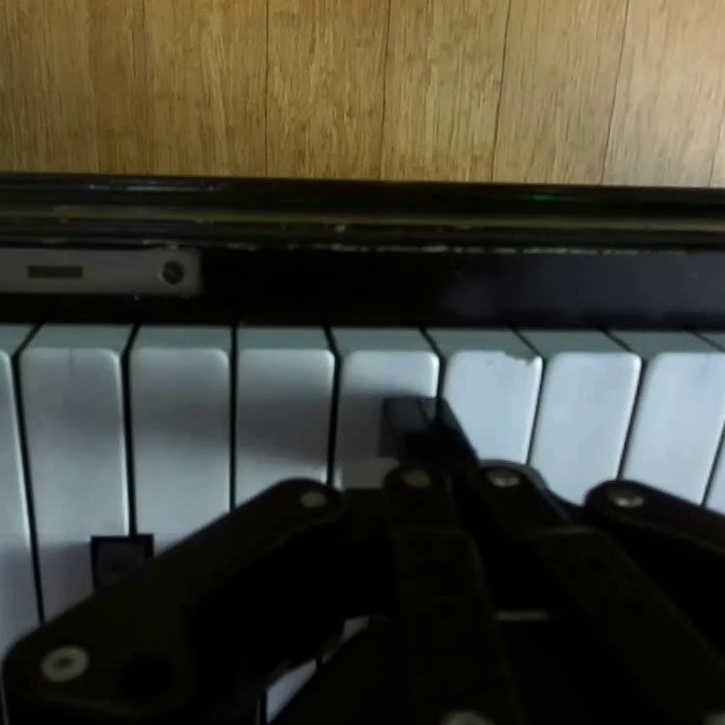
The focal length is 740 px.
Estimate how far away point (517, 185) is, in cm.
22.8
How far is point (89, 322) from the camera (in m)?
0.180
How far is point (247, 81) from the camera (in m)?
0.832
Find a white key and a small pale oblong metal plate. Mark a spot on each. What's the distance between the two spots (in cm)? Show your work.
White key: at (73, 381), depth ≈ 16.4 cm
Small pale oblong metal plate: at (18, 270), depth ≈ 17.4 cm
Offset across the image ≈ 3.0 cm
Depth offset = 17.4 - 16.4 = 1.0 cm
Straight-line distance = √(offset across the image² + depth offset²) = √(3.0² + 1.0²) = 3.2 cm
